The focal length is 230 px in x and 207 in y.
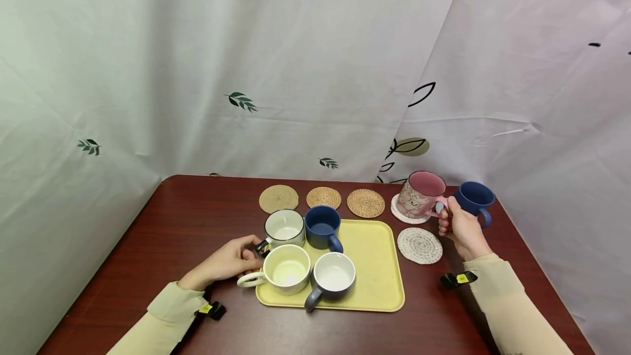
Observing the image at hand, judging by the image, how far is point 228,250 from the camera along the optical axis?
46.2 centimetres

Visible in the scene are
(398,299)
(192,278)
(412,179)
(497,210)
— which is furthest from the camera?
(497,210)

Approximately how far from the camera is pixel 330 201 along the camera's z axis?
640 mm

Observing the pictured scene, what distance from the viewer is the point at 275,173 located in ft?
2.223

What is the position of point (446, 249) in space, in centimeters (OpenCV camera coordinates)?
(30.0, 18.7, 53.9)

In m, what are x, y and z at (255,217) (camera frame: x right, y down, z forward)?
(-0.168, 0.114, 0.590)

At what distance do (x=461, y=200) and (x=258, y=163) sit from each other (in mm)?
535

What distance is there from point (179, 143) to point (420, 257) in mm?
666

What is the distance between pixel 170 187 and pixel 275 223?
0.391m

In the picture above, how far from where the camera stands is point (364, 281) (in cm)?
49.1

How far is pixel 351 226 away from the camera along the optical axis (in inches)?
22.96

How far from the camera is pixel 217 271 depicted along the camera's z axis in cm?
43.0

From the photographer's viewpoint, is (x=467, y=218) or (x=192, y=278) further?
(x=467, y=218)

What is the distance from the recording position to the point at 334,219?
51.5cm

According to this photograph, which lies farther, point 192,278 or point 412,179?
point 412,179

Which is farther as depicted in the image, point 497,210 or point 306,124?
point 497,210

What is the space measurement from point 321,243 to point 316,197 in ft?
0.507

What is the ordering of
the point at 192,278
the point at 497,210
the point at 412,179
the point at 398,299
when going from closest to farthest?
1. the point at 192,278
2. the point at 398,299
3. the point at 412,179
4. the point at 497,210

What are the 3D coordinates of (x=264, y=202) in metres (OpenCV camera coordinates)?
(-0.153, 0.075, 0.623)

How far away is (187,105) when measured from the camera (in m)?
0.490

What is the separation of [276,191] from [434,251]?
440mm

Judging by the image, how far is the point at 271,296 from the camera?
1.520ft

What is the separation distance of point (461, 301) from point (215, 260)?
50.0 centimetres
